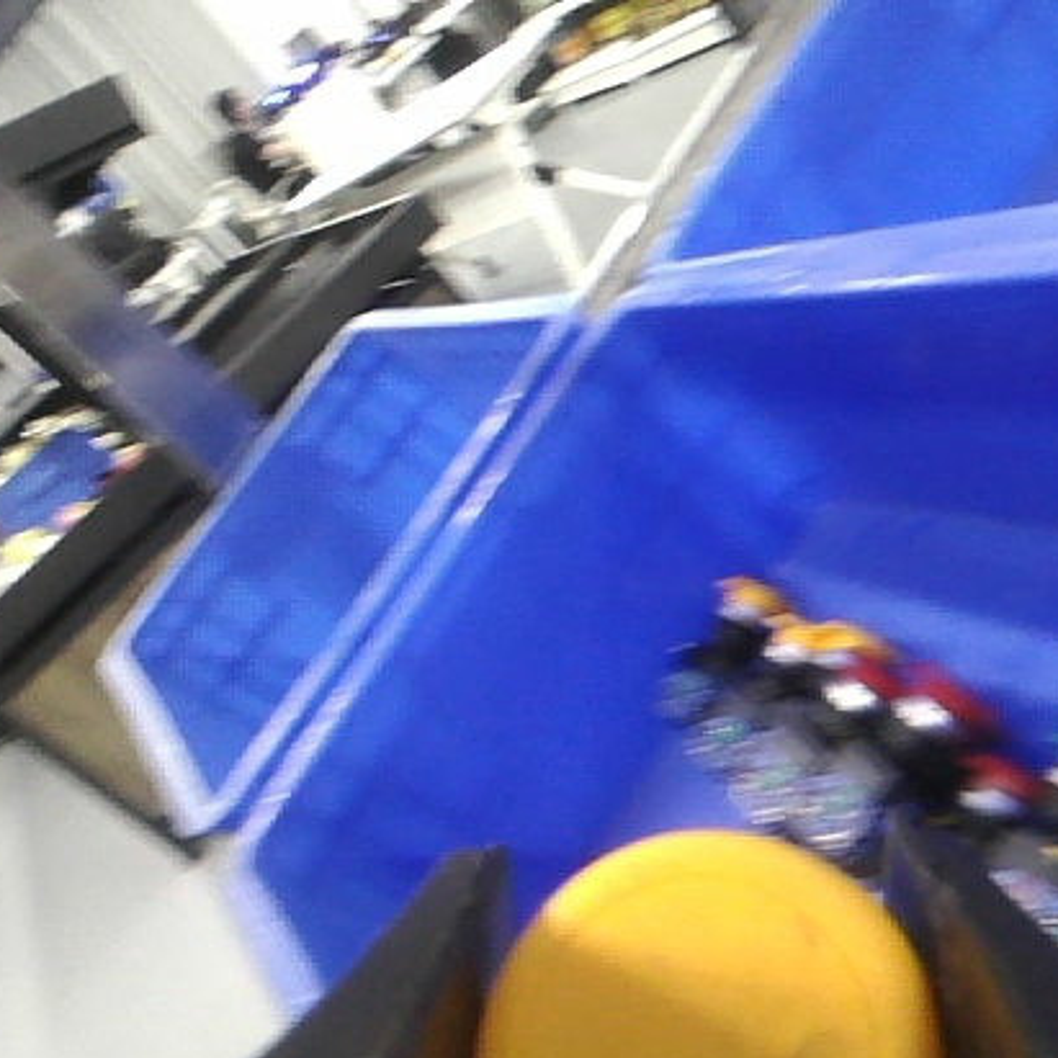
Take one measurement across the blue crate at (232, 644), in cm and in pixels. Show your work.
True size ≈ 31.9 cm
Edge pixels: (151, 765), (468, 308)
Apparent size = √((468 - 151)² + (765 - 308)²) = 556 px
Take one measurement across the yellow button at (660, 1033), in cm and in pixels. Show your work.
True size ≈ 3.3 cm
Edge pixels: (482, 1033), (935, 1033)
Apparent size = 935 - 482 = 453 px
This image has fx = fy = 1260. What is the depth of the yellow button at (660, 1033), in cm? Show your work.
Distance from the camera = focal length × true size / apparent size = 1260 × 3.3 / 453 = 9.2 cm
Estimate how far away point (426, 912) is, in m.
0.099
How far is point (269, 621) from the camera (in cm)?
96.3
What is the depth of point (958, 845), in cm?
11.0
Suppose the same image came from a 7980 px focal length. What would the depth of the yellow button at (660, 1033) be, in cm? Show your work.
Distance from the camera = focal length × true size / apparent size = 7980 × 3.3 / 453 = 58.1 cm
